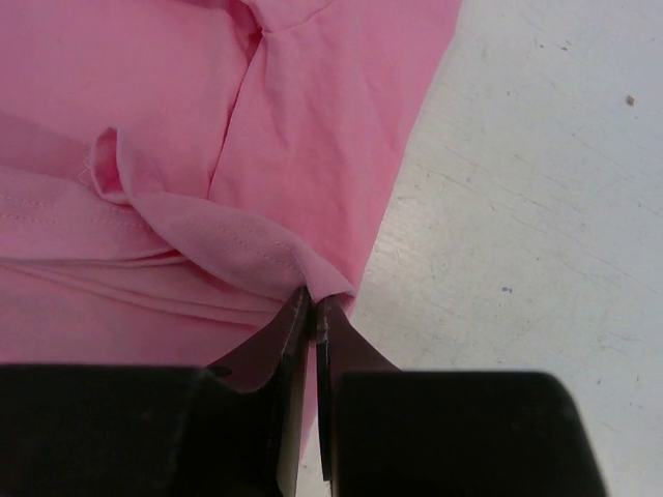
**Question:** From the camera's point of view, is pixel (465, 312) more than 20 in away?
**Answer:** No.

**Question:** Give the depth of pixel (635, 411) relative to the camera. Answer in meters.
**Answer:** 0.275 m.

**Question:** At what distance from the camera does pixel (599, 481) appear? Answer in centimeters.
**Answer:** Roughly 3.1 cm from the viewpoint.

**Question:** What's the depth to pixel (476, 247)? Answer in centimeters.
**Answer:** The depth is 24.0 cm.

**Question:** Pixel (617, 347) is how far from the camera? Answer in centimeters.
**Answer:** Roughly 26.7 cm.

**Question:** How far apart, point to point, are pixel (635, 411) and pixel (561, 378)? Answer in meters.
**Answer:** About 0.066 m.

